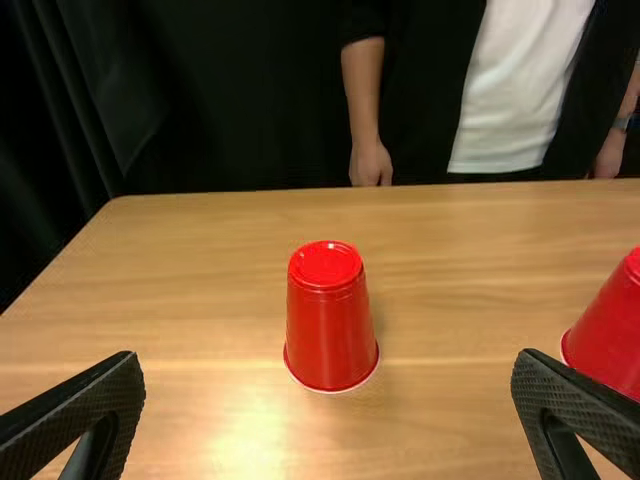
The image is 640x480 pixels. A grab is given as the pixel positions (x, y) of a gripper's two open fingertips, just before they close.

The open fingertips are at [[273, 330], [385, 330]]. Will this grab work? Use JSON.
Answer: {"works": false, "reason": "slips"}

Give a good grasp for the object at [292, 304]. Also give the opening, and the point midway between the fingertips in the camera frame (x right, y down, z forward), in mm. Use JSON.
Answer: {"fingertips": [[276, 300], [379, 295]], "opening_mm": 87, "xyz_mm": [4, 51, 332]}

